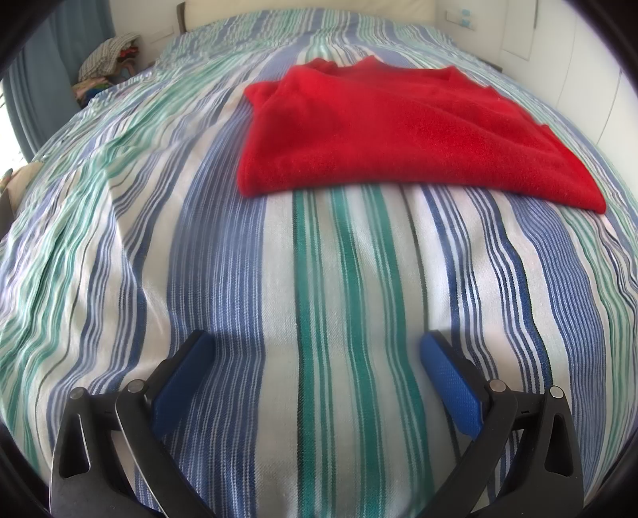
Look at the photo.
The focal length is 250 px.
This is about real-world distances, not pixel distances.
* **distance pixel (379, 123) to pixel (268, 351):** 0.14 meters.
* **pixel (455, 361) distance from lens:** 0.07 meters.
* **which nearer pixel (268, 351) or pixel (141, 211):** Pixel (268, 351).
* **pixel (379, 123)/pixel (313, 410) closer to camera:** Pixel (313, 410).
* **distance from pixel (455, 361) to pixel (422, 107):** 0.15 meters.
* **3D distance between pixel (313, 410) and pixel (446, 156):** 0.15 meters.
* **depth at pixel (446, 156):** 0.12 meters.
